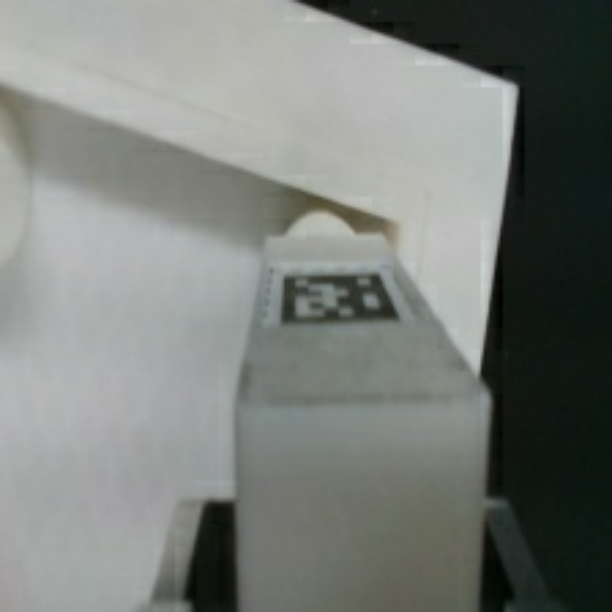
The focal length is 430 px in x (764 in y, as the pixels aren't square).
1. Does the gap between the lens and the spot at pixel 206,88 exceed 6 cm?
Yes
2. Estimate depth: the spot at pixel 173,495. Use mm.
About 155 mm
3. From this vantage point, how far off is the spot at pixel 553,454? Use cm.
About 15.5 cm
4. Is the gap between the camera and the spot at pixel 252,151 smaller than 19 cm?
Yes
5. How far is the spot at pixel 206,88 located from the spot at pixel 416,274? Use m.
About 0.065 m
